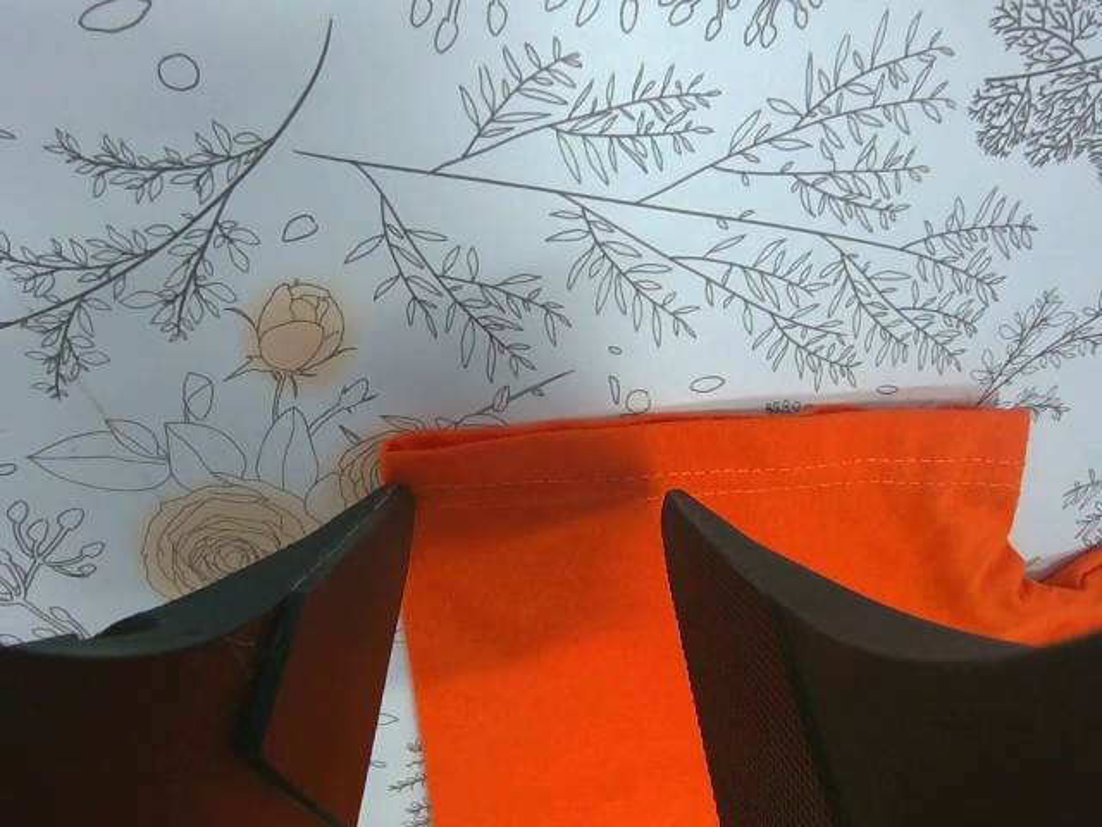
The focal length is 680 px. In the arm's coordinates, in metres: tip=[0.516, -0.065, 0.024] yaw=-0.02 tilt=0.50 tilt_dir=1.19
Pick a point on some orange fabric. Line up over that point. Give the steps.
Orange fabric: pixel (553, 681)
Spot straight below the gripper: (527, 491)
Gap right in the image ≈ 0.007 m
Gap up in the image ≈ -0.060 m
Image right, in the arm's axes = (cos(yaw), sin(yaw)) = (cos(-0.02), sin(-0.02)) = (1.000, -0.020)
Image up, in the arm's axes = (-sin(yaw), cos(yaw)) = (0.020, 1.000)
Move = gap right × image right + gap up × image up = 0.007 × (1.000, -0.020) + (-0.060) × (0.020, 1.000) = (0.006, -0.060) m
Goal = tip + move = (0.516, -0.065) + (0.006, -0.060) = (0.522, -0.125) m
Length of the move = √(0.006² + (-0.060)²) = 0.060 m
Already lined up (within 0.02 m)? 0.060 ≥ 0.02, so no
